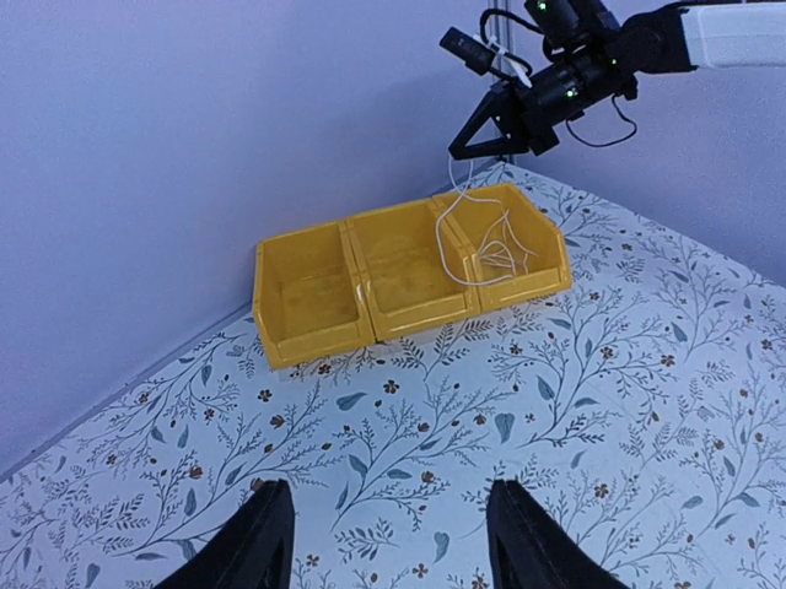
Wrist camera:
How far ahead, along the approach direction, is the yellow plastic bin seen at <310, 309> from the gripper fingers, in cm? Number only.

40.5

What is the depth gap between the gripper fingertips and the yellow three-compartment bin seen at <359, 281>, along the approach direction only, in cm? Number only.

34.1

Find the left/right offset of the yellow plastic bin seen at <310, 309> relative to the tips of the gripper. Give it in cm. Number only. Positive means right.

-10.3

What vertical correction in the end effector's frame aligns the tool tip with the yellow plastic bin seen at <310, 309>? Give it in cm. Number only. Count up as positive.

-16.6

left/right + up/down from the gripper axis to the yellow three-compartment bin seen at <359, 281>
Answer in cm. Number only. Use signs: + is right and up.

-3.3, -9.7

